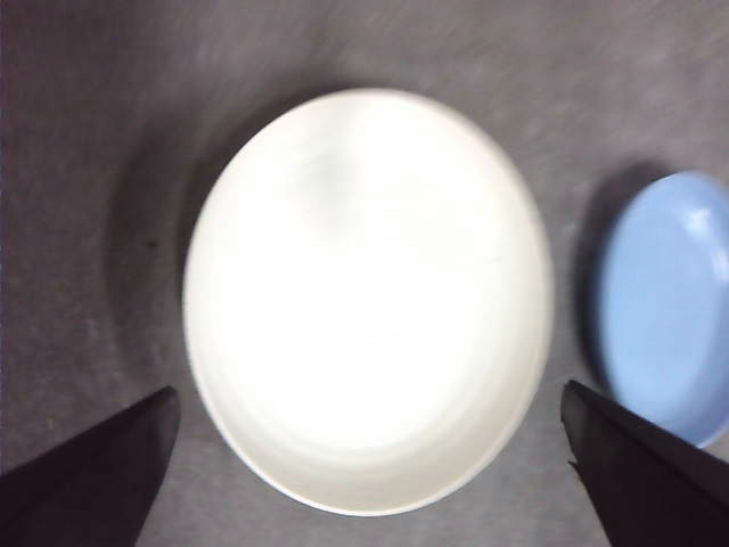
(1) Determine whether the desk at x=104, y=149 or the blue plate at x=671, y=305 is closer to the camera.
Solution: desk
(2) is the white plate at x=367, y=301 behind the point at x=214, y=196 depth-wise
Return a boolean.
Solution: true
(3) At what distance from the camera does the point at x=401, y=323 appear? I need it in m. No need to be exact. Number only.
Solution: 0.28
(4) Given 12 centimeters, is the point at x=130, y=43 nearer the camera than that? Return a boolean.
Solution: false
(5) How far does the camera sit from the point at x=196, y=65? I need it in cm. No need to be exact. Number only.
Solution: 24
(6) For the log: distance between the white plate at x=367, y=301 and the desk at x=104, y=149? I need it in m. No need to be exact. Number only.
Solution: 0.14
